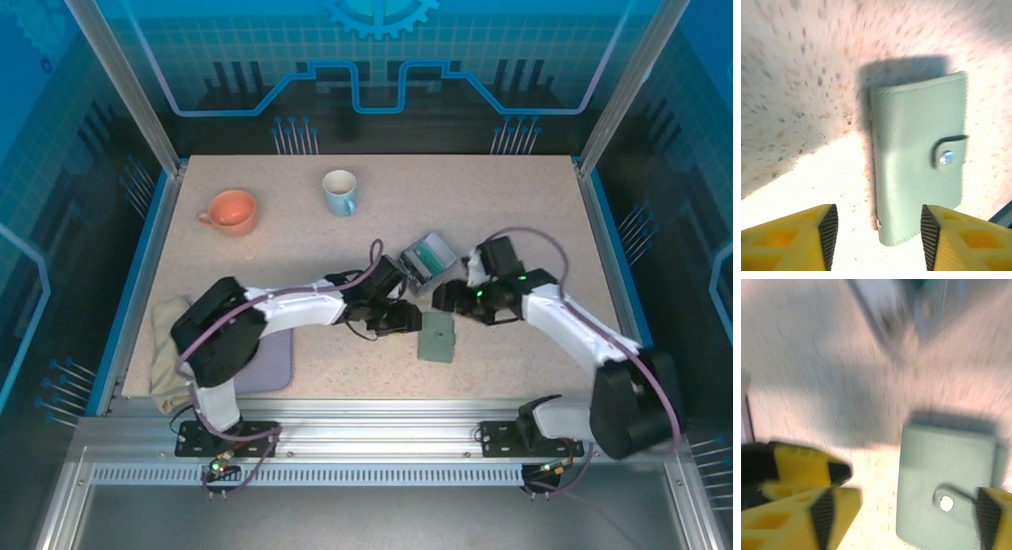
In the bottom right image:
Is the gap between the fingertips and the card holder at x=946, y=488 smaller than 44 mm?
A) Yes B) No
Answer: B
